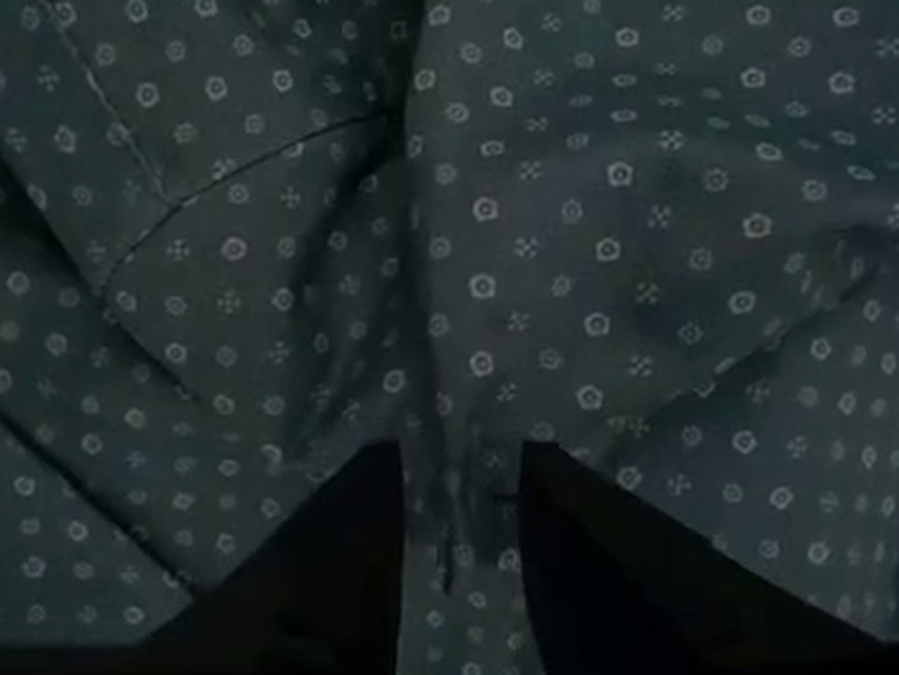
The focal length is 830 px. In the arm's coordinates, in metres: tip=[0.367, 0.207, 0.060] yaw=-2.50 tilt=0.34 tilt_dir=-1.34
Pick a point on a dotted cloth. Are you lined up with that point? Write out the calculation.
Dotted cloth: at (604, 203)
Where the gripper would land: (432, 439)
Error right in the picture ≈ 0.031 m
Error up in the picture ≈ 0.042 m
Picture right, in the arm's axes = (cos(yaw), sin(yaw)) = (cos(-2.50), sin(-2.50)) = (-0.801, -0.598)
Picture up, in the arm's axes = (-sin(yaw), cos(yaw)) = (0.598, -0.801)
Move = error right × picture right + error up × picture up = 0.031 × (-0.801, -0.598) + 0.042 × (0.598, -0.801) = (0.000, -0.052) m
Target = tip + move = (0.367, 0.207) + (0.000, -0.052) = (0.367, 0.155) m
Length of the move = √(0.000² + (-0.052)²) = 0.052 m
Lined up (within 0.02 m)? 0.052 ≥ 0.02, so no
